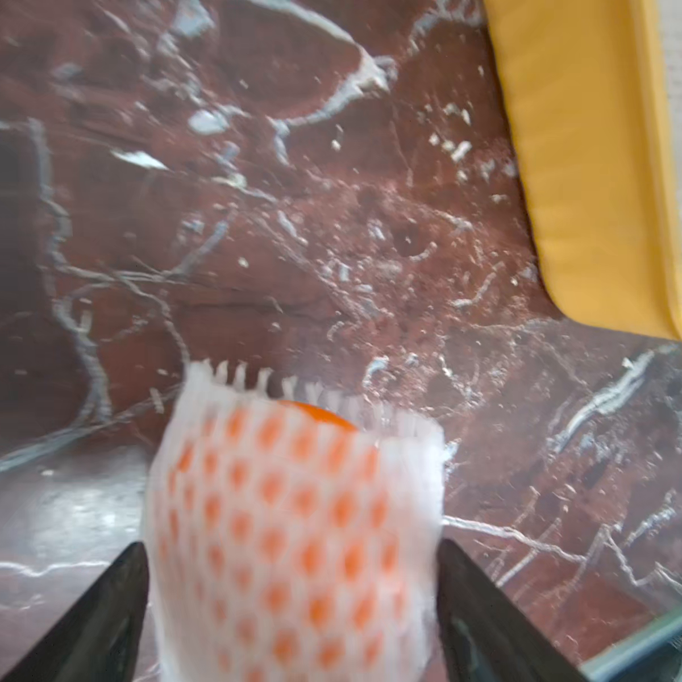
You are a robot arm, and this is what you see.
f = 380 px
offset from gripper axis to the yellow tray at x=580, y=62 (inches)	4.3 right, 4.3 up
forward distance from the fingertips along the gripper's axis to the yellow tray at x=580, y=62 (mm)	108
